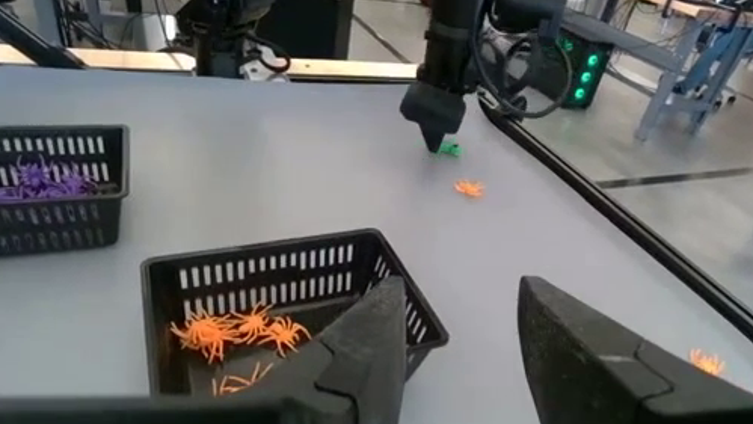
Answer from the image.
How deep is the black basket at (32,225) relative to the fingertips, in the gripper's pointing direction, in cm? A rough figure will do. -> 21cm
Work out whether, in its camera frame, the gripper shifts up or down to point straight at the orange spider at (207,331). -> Down
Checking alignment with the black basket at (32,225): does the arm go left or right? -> Left
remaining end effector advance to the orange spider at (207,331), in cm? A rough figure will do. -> 16cm
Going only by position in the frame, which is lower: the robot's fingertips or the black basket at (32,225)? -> The robot's fingertips
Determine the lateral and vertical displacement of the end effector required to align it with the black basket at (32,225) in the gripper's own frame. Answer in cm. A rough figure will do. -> Left: 27cm / down: 6cm
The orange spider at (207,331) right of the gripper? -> No
